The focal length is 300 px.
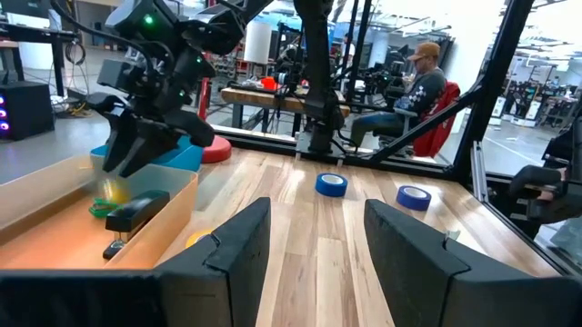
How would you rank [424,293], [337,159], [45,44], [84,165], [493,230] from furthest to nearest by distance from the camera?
[45,44] → [337,159] → [493,230] → [84,165] → [424,293]

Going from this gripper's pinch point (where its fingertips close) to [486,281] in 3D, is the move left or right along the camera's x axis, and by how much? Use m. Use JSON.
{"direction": "right", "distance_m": 0.024}

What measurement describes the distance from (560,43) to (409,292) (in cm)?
550.3

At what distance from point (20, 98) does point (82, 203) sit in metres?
3.314

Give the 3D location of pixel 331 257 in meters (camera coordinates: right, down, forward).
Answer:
(0.054, 0.127, 0.409)

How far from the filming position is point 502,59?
647 mm

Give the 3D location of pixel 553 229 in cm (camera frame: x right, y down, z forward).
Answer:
(185.4, 45.1, 207.3)

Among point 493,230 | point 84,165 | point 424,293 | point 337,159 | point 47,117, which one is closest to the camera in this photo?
point 424,293

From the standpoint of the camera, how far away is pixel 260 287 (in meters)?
0.091

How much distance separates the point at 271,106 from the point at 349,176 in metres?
1.135

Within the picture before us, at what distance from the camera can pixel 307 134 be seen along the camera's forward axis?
0.847 meters

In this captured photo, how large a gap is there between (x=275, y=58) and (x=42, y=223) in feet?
6.497

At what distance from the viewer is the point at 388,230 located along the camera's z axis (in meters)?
0.086

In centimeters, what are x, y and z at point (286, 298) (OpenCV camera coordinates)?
(-0.7, 14.9, 33.1)

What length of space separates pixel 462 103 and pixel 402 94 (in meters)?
1.030

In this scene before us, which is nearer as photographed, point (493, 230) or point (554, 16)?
point (493, 230)

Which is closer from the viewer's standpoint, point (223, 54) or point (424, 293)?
point (424, 293)

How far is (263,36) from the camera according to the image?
1.924 metres

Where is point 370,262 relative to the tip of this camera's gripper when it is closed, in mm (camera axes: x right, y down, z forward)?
(98, 116, 298)

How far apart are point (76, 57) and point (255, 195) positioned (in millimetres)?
4350

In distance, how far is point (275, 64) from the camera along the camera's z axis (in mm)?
1936

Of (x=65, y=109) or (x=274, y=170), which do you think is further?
(x=65, y=109)

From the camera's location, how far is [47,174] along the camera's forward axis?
0.395 m

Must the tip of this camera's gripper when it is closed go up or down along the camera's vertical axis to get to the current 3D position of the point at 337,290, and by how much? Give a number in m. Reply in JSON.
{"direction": "down", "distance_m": 0.130}

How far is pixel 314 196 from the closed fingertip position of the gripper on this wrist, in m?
0.474

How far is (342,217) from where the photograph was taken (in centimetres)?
51.7

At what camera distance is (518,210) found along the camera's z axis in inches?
28.89
